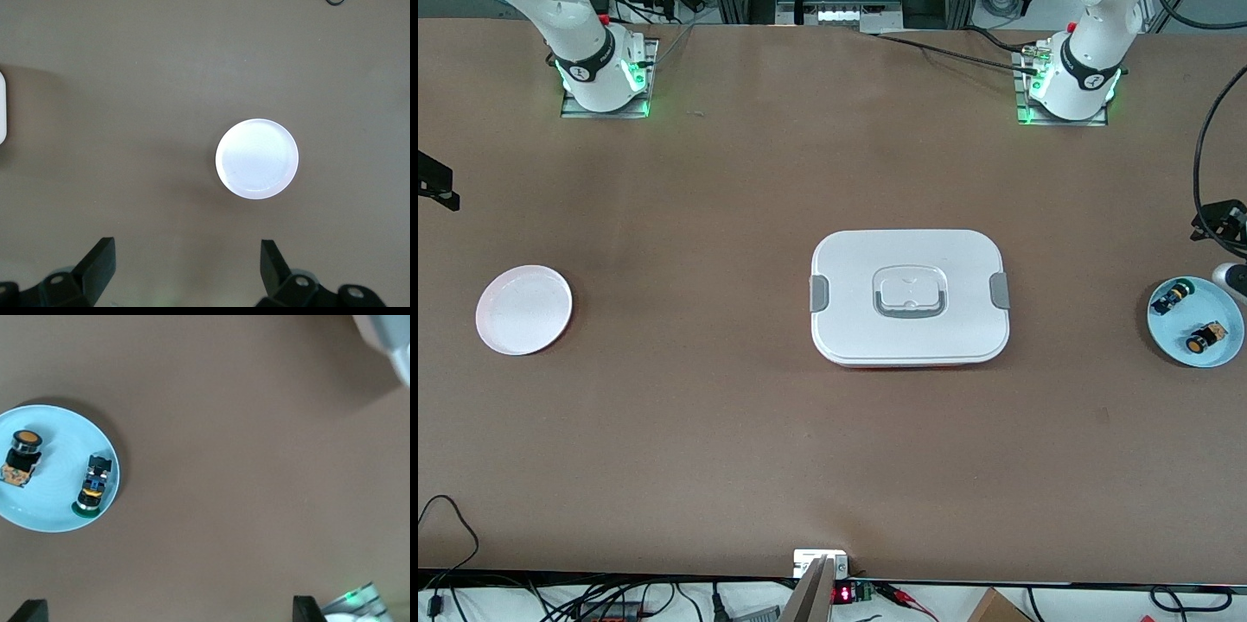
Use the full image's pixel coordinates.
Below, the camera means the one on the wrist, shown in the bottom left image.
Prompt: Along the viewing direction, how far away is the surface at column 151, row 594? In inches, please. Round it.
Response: I'd say 26 inches.

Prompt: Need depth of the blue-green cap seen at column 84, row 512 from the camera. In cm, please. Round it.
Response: 55 centimeters, roughly.

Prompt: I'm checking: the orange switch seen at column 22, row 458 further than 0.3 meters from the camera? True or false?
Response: true

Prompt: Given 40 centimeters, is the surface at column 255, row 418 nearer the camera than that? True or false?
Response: false

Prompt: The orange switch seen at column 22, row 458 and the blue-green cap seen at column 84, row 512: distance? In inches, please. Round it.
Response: I'd say 4 inches.

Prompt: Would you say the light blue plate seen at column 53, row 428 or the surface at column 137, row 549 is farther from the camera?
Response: The surface at column 137, row 549 is deeper.

